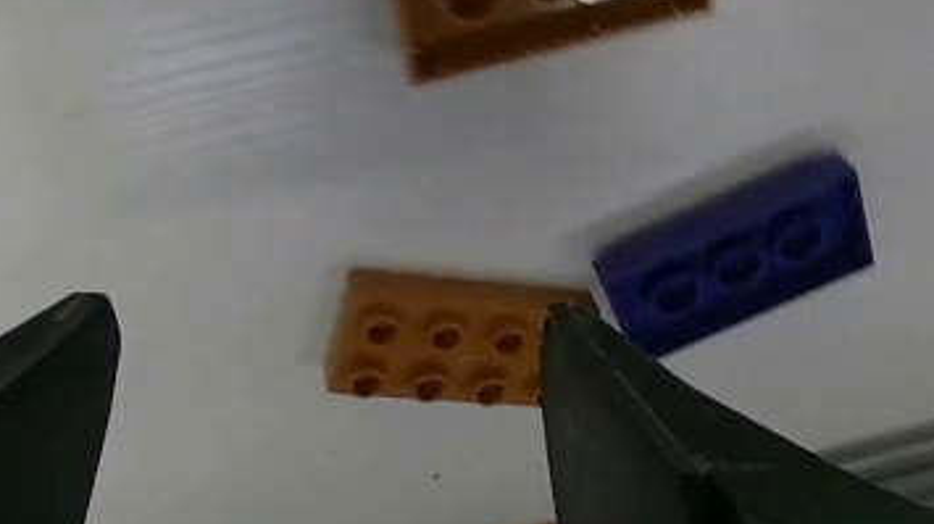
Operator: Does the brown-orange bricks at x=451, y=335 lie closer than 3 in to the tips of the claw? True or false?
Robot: false
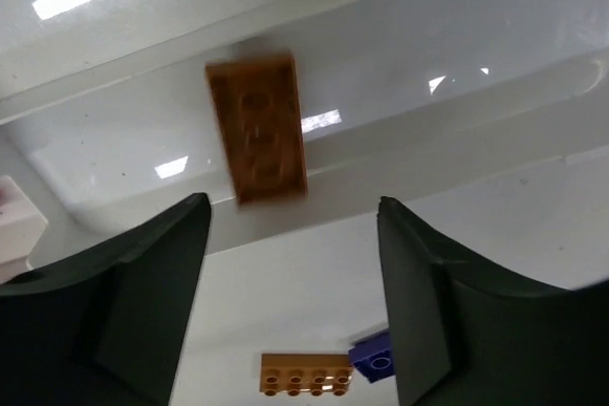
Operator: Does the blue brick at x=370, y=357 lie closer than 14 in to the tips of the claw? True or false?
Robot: true
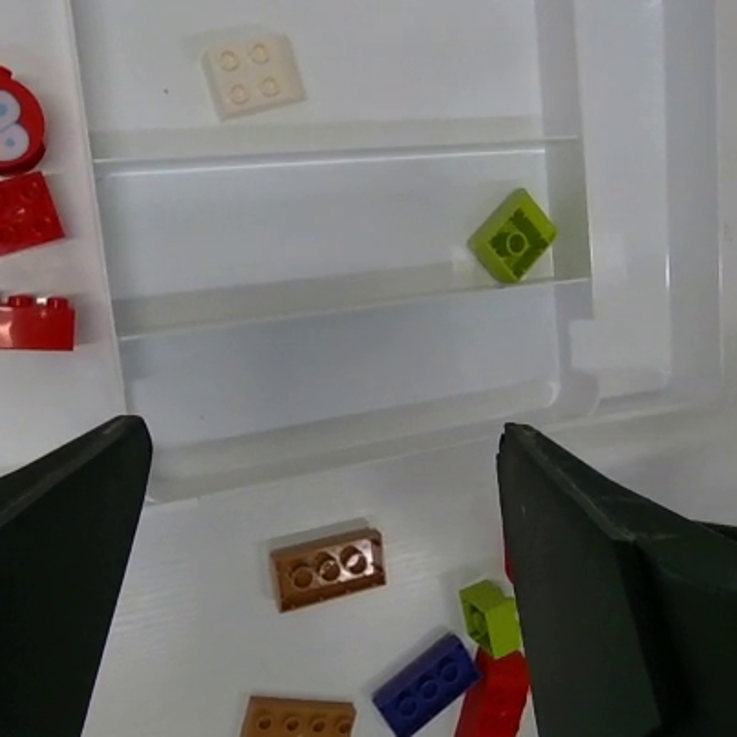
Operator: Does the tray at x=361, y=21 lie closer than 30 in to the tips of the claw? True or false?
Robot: true
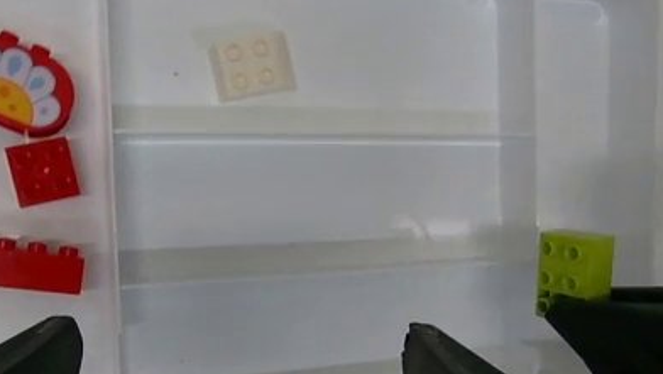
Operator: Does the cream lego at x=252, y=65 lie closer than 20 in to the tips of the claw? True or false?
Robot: true
